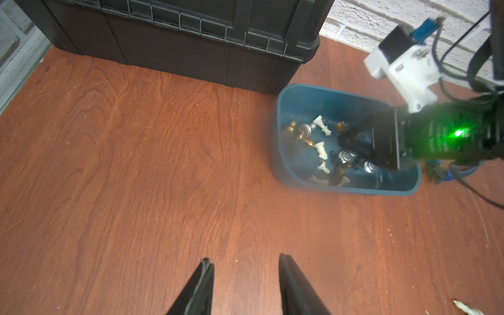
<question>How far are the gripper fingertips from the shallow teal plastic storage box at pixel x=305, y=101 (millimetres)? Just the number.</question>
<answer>290</answer>
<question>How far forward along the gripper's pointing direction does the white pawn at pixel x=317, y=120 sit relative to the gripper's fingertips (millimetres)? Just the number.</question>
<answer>274</answer>
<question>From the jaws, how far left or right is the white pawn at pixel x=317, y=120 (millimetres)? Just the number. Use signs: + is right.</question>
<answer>134</answer>
